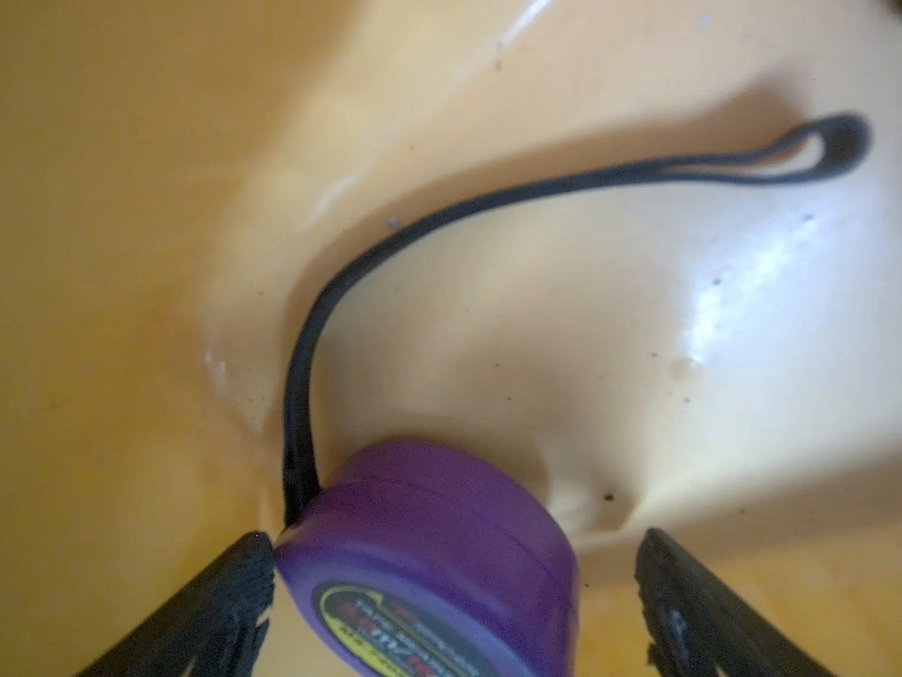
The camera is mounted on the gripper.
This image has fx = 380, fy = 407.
### my fingertips and the black strap at pixel <840, 130>: how far apart? In cm, please.
The fingertips are 10.3 cm from the black strap at pixel <840, 130>.

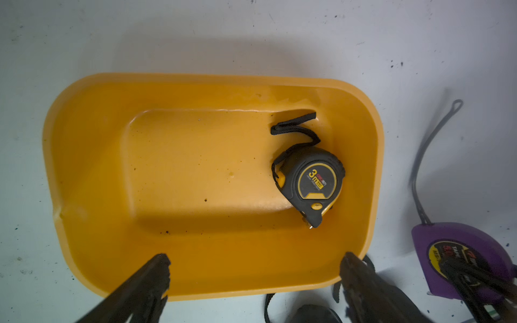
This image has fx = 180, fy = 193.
### my fingertips and the tape measure: how far apart? In cm, please.
The fingertips are 10.0 cm from the tape measure.

